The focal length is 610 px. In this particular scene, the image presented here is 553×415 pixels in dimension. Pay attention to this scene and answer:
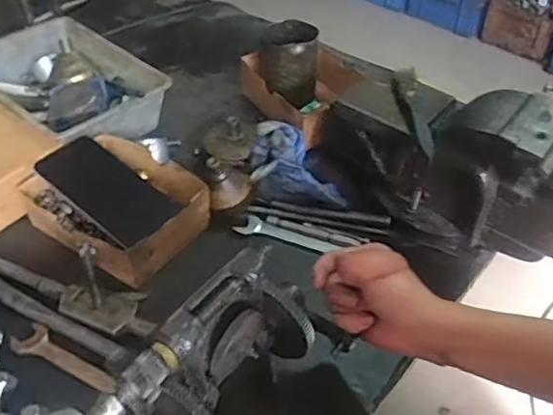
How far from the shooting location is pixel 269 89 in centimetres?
82.6

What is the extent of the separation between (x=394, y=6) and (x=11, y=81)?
195.2 centimetres

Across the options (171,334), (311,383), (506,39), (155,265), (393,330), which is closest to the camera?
(171,334)

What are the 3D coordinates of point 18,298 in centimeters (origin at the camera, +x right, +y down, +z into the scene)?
(-25.3, 8.9, 60.3)

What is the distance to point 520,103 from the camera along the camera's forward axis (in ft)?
2.02

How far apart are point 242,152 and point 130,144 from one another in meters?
0.13

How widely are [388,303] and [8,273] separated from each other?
15.32 inches

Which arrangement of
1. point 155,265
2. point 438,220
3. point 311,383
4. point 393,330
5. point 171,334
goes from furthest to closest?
point 438,220, point 155,265, point 311,383, point 393,330, point 171,334

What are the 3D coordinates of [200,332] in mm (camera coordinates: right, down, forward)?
(-48, 78, 384)

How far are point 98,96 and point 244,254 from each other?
0.44m

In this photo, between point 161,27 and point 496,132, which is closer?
point 496,132

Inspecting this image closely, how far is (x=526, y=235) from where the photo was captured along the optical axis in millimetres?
649

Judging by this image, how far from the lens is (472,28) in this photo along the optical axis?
236.5 centimetres

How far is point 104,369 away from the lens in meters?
0.55

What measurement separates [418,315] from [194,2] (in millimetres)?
805

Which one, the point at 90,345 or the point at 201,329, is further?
the point at 90,345

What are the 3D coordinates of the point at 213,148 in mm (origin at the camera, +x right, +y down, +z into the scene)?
(-78, -73, 759)

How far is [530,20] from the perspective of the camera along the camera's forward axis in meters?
2.22

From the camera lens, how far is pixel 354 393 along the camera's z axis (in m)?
0.55

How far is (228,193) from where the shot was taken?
683 mm

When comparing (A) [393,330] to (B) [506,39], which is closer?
(A) [393,330]

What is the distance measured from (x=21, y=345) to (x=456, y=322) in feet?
1.27

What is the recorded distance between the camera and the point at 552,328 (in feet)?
1.53
